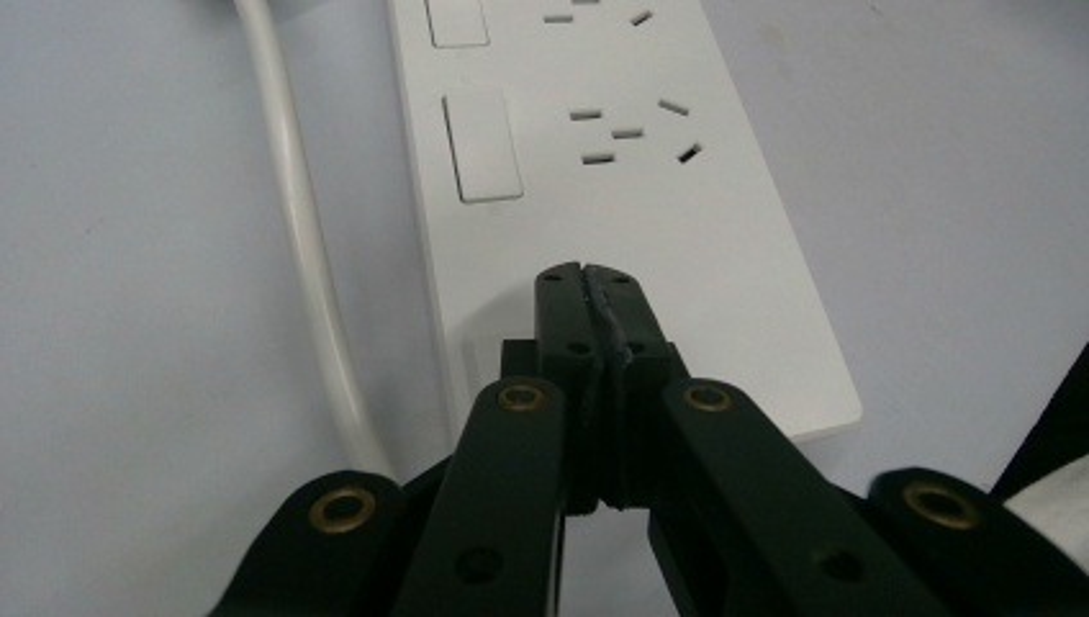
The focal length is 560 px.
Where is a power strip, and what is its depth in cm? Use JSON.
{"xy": [717, 258], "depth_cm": 12.0}
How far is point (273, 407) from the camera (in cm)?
12.2
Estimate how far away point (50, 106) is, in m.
0.14
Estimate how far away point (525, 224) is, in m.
0.12
